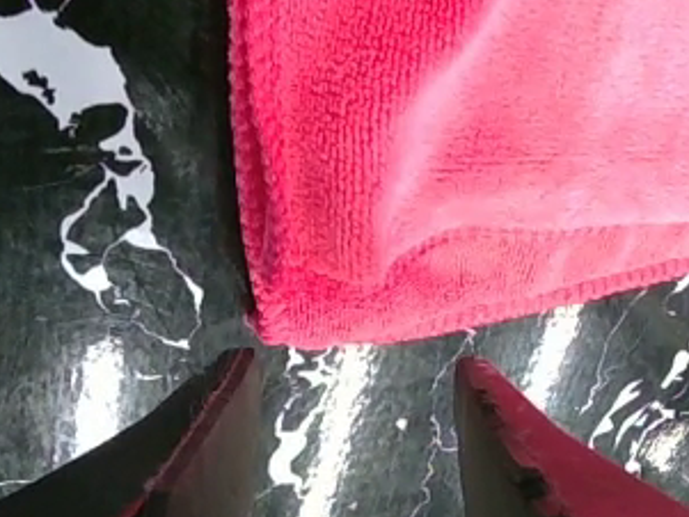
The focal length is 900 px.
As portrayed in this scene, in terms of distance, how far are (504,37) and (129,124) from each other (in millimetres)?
68

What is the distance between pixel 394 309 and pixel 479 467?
7.1 centimetres

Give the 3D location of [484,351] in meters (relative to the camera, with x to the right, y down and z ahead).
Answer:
(0.035, 0.023, 0.226)

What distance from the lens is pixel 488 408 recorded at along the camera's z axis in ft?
0.37

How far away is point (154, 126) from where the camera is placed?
6.12 inches

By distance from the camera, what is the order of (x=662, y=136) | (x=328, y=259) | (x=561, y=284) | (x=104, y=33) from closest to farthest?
(x=104, y=33) → (x=328, y=259) → (x=662, y=136) → (x=561, y=284)

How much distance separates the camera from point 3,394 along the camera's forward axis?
0.18 m

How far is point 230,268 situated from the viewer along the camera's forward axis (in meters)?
0.18

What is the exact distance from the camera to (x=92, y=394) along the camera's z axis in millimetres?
185

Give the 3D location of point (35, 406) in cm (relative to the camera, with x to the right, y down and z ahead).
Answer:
(-6.2, 3.0, 18.1)

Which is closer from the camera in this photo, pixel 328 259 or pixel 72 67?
pixel 72 67

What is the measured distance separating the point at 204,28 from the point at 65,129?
2.9 centimetres

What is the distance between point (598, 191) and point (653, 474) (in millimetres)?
149

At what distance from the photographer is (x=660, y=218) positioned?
20.4 cm

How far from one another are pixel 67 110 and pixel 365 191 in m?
0.05

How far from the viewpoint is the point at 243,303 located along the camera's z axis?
18.7 centimetres

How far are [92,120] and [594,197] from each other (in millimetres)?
105

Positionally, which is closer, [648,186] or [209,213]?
[209,213]

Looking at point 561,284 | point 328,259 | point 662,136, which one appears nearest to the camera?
point 328,259

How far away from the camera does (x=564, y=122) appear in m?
0.18

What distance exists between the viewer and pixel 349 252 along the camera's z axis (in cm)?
16.6

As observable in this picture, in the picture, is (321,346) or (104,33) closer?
(104,33)

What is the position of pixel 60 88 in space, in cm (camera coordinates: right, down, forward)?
(-4.6, -2.8, 14.5)
